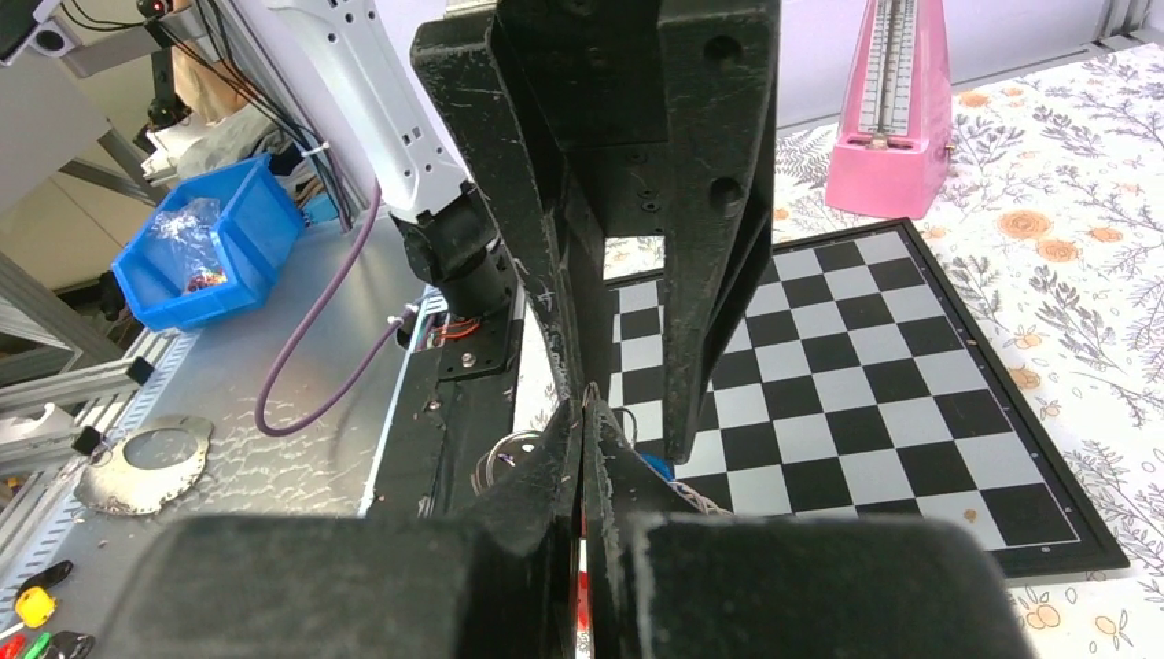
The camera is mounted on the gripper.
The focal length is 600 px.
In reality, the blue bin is 24.2 centimetres wide.
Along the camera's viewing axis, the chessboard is 40.1 centimetres out.
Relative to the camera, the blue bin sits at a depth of 78.7 centimetres.
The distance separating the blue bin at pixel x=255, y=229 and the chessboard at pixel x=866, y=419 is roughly 76.6 centimetres.
